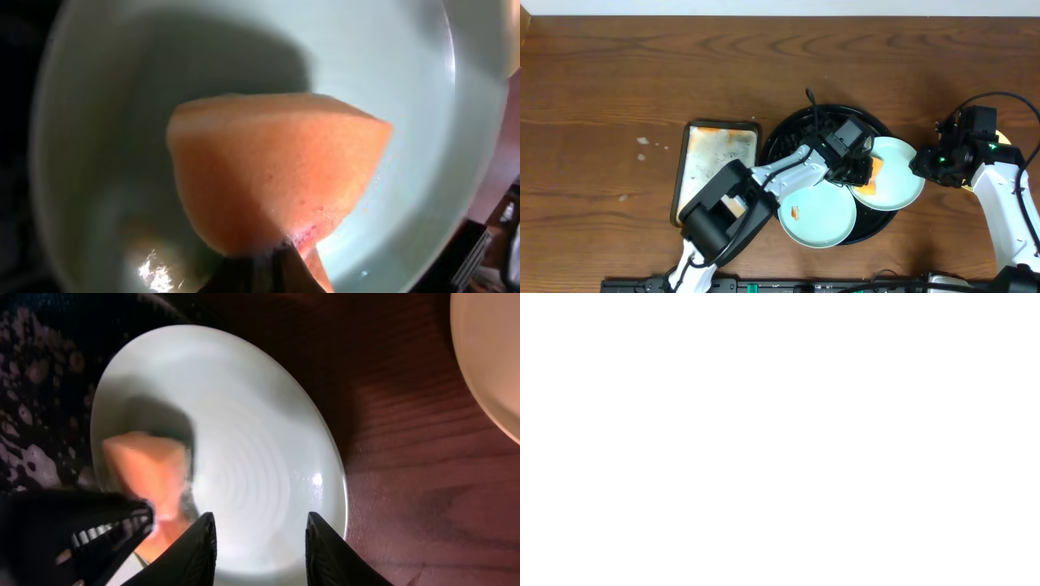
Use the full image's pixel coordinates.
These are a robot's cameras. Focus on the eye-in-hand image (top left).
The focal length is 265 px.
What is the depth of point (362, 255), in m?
0.14
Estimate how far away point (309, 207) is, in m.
0.08
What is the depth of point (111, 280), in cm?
8.5
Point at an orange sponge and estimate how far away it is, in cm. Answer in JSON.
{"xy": [276, 170], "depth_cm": 7.2}
